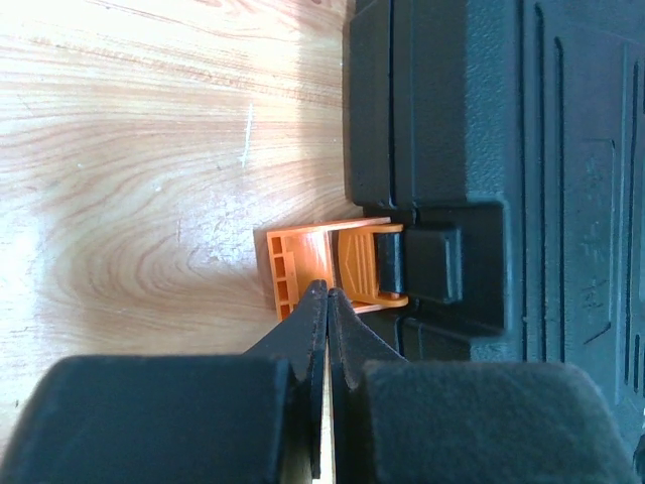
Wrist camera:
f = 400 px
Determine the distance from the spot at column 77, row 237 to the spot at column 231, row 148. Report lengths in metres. 0.057 metres
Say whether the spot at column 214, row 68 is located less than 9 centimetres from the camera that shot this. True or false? False
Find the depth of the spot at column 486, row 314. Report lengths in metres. 0.128 metres
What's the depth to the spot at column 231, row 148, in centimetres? 14.0 centimetres
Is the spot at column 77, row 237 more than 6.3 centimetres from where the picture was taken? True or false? True
